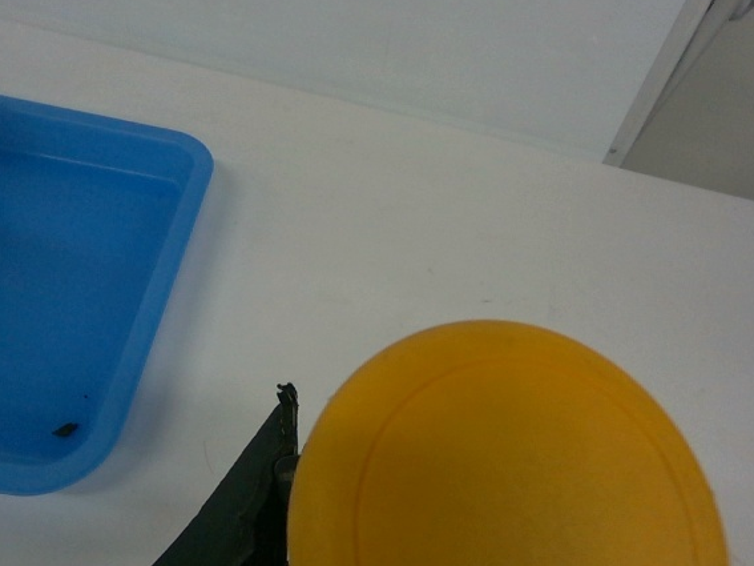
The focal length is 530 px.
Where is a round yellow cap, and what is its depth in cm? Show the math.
Pixel: (503, 477)
Edges: (298, 465), (698, 465)
Size in pixels = 698 − 298 = 400 px
Real size ≈ 4.9 cm
Distance from the camera = focal length × real size ÷ size in pixels = 530 × 4.9 ÷ 400 = 6.5 cm
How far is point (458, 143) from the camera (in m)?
0.49
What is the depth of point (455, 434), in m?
0.07
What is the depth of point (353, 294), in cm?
36.4
